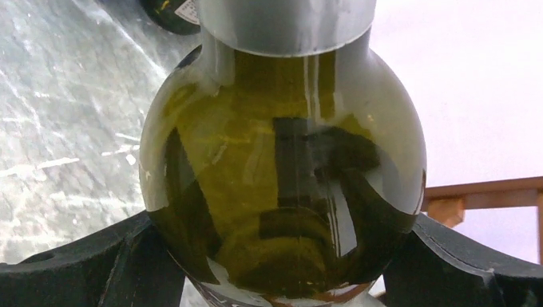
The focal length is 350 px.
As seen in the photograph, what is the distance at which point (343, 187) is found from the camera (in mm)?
68

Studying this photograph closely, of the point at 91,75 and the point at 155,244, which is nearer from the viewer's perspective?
the point at 155,244

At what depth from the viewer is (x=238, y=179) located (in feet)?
0.217

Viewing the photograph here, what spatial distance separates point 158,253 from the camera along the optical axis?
4.21 inches

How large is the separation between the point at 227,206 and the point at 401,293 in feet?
0.227

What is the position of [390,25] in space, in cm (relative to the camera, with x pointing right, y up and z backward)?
(20.1, 21.8, -57.0)

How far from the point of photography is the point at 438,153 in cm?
55.5

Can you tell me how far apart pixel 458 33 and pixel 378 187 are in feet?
1.759

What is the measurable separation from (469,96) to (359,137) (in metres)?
0.530

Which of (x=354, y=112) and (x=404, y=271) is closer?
(x=354, y=112)

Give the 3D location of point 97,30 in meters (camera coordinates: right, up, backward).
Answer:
(-0.139, 0.099, -0.290)

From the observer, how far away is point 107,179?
27.6 centimetres

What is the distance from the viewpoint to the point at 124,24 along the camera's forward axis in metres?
0.306

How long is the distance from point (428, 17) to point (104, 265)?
1.912 feet

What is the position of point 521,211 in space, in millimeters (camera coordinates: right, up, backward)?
(377, -88, -488)

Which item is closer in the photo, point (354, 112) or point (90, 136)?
point (354, 112)

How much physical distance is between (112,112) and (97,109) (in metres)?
0.012

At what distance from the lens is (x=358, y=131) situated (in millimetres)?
69

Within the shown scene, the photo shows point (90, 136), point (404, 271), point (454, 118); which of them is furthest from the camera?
point (454, 118)

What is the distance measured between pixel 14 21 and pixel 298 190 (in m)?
0.279

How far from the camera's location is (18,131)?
244mm

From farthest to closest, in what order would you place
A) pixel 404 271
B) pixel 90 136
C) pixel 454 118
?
1. pixel 454 118
2. pixel 90 136
3. pixel 404 271

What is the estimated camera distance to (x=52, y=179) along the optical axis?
25.2cm
